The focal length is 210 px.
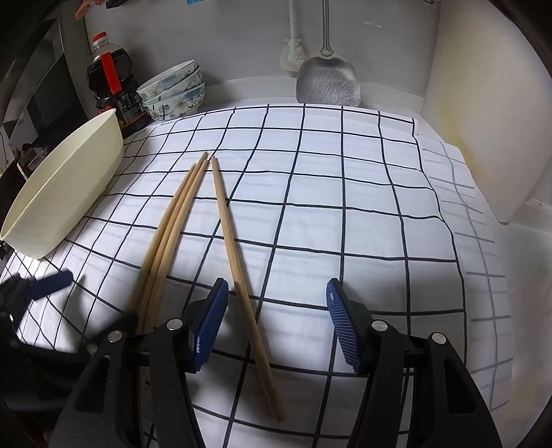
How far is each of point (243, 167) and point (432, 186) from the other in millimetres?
193

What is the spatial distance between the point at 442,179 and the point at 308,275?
0.19 metres

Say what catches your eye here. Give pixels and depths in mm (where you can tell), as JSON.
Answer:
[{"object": "pale board", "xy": [483, 103]}, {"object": "dark sauce bottle", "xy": [112, 83]}, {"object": "checked cloth", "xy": [345, 193], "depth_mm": 170}, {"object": "metal spatula", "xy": [328, 83], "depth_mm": 230}]

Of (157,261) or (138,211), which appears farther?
(138,211)

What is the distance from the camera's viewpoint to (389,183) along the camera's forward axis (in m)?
0.17

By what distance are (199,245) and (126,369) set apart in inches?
4.35

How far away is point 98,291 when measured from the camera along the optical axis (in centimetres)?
13.1

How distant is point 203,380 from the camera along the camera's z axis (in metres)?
0.10

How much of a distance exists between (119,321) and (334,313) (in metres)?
0.15

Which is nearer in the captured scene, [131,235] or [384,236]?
[384,236]

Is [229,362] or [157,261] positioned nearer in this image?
[229,362]

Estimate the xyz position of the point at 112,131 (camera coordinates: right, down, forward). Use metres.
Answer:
(-0.223, -0.140, 0.196)

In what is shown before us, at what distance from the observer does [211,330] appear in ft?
0.28

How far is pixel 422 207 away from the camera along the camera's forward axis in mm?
150

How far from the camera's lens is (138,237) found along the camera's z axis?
0.529 feet

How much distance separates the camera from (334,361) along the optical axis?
0.10m

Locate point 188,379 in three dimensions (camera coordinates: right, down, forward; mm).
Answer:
(-52, 85, 96)

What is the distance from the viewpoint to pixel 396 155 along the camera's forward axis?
0.20m
